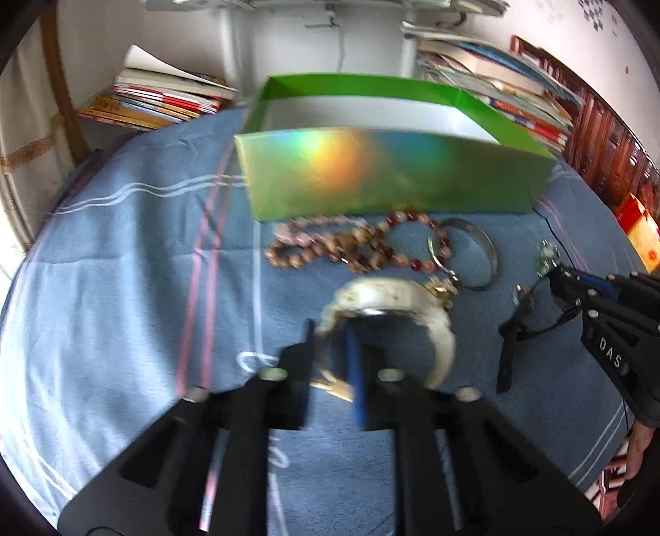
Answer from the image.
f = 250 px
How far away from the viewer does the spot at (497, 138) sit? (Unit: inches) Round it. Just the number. 9
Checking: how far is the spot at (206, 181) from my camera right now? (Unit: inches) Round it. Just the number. 9
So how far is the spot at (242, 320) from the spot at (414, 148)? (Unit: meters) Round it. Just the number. 0.15
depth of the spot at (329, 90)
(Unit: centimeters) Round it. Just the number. 27
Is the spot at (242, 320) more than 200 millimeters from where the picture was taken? No
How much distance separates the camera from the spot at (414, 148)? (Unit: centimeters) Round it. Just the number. 15
